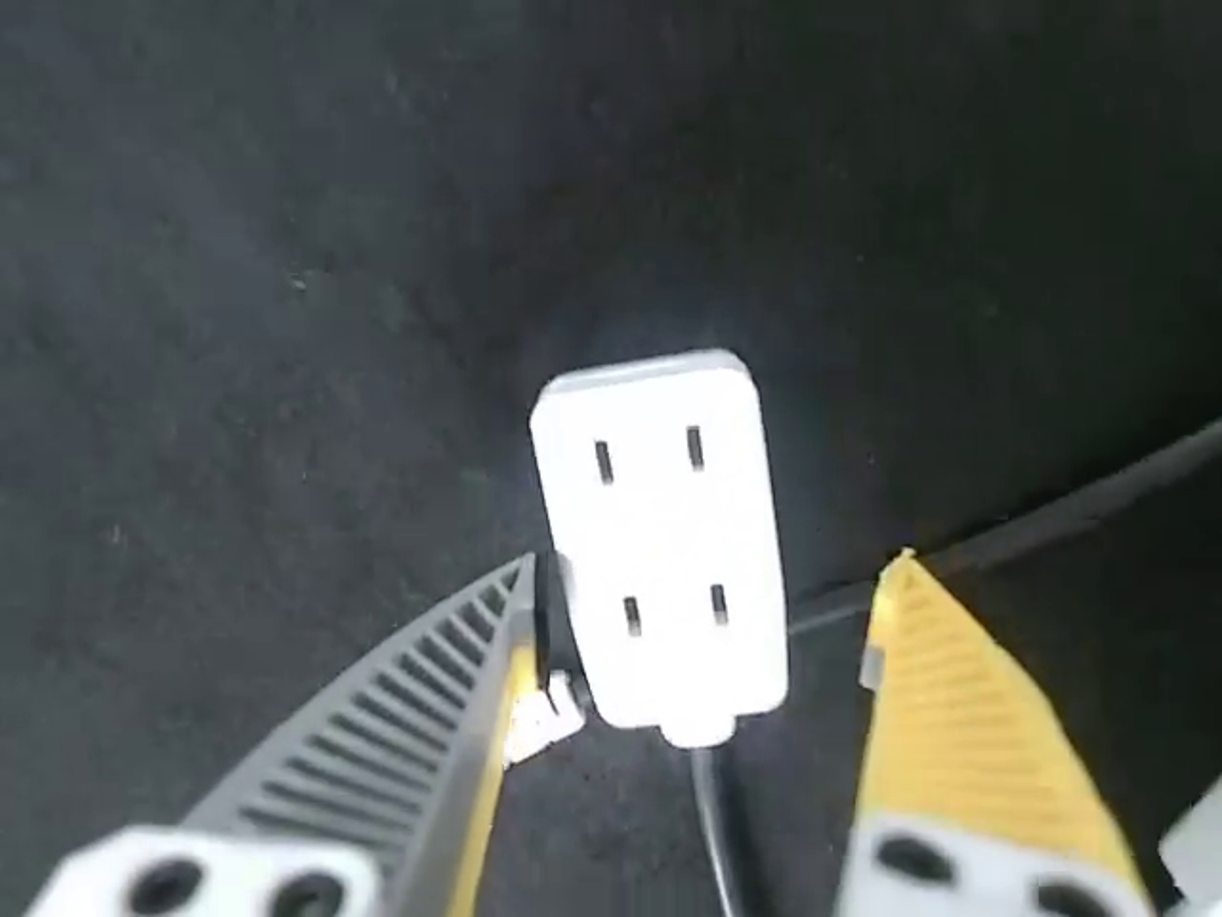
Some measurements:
Prompt: From this photo, how wide is the white outlet socket?
Response: 29 mm

Prompt: camera to the white outlet socket distance pls
Response: 116 mm

Prompt: What would the white outlet socket measure tip to tip?
Response: 57 mm

